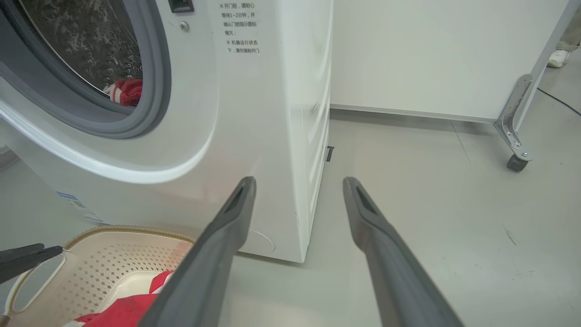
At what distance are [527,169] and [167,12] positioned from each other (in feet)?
2.999

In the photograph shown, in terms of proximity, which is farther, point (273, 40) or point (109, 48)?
point (109, 48)

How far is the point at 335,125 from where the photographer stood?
824 mm

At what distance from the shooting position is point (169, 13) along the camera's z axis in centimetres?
18.9

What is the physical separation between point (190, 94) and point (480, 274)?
0.591 m

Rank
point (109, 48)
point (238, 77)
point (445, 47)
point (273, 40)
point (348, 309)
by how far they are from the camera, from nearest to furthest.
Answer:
point (273, 40), point (238, 77), point (348, 309), point (109, 48), point (445, 47)

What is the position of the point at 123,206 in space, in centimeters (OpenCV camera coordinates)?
(-31.9, 8.3, 42.7)

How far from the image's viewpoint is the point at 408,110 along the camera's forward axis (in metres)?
0.740

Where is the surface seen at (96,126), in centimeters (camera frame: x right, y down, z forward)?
(-27.8, -5.5, 31.5)

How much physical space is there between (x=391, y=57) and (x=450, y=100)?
239 mm

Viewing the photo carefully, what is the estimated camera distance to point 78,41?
1.356 ft

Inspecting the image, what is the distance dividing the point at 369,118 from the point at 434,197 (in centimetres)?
39.0

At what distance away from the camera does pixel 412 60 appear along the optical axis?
0.631 m

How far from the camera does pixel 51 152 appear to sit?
1.177 ft

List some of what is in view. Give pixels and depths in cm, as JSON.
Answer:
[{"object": "white panel", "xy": [431, 54], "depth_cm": 60.8}, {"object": "caster", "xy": [517, 163], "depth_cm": 59.0}]

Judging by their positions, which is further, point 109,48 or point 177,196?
point 109,48

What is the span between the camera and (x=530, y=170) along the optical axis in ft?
1.975

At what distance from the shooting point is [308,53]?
259 mm
